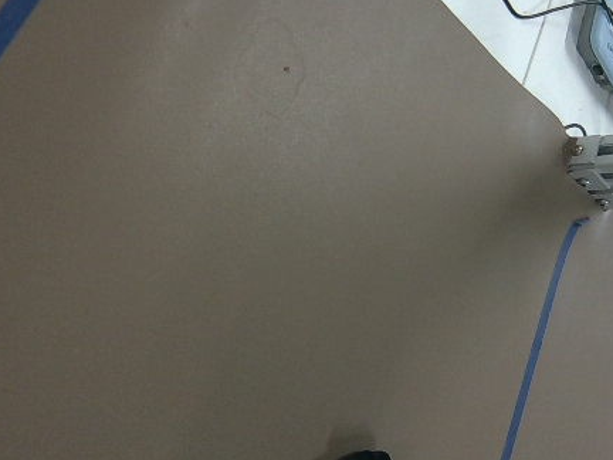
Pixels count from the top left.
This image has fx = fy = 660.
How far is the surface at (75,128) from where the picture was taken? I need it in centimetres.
The surface at (75,128) appears at a camera distance of 29.3 cm.
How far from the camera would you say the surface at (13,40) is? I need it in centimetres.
The surface at (13,40) is at a depth of 27.8 cm.
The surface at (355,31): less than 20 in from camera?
yes
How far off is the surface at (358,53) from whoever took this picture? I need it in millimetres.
The camera is separated from the surface at (358,53) by 387 mm.
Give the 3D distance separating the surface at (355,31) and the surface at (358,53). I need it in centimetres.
The distance from the surface at (355,31) to the surface at (358,53) is 1.3 cm.
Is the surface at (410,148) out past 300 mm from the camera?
yes
